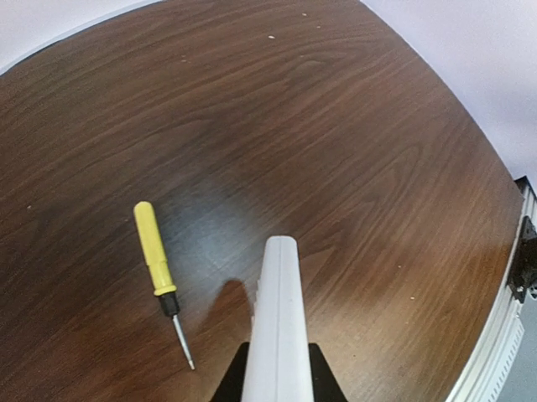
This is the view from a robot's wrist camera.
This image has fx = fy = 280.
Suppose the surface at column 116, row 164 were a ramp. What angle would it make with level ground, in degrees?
0
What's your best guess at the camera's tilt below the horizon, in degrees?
64
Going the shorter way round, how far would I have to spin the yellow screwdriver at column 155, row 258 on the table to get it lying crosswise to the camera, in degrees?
70
